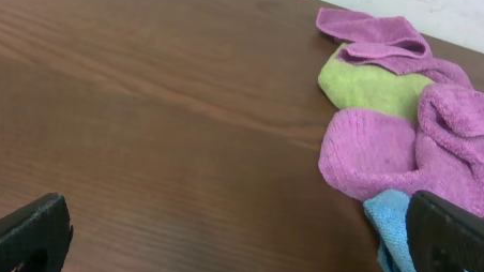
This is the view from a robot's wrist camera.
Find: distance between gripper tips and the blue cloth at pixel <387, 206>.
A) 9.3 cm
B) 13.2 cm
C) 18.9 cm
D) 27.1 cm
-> C
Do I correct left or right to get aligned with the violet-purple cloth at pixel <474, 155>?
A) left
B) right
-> B
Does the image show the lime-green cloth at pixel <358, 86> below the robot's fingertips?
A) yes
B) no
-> B
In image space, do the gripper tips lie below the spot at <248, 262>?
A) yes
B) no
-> B
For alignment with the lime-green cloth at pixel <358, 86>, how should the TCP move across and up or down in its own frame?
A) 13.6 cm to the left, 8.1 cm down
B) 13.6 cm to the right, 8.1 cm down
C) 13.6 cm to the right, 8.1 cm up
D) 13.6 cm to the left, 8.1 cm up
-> B
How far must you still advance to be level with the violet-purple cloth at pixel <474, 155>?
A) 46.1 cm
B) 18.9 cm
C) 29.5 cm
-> B
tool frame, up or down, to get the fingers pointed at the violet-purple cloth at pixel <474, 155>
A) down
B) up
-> A
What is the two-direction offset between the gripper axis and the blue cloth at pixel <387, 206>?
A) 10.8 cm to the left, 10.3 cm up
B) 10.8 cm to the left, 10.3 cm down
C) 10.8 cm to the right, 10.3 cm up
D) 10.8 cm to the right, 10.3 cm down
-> D
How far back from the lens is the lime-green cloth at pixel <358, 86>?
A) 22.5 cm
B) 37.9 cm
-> B
